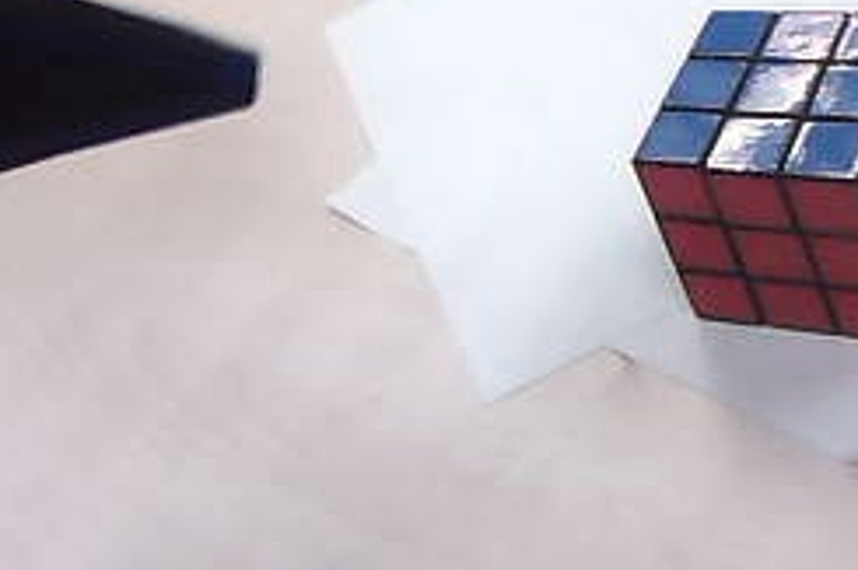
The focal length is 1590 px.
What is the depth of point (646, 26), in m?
0.517
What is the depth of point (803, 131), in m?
0.367
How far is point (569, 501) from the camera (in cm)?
38.6
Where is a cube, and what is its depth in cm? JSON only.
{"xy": [807, 169], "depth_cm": 35.8}
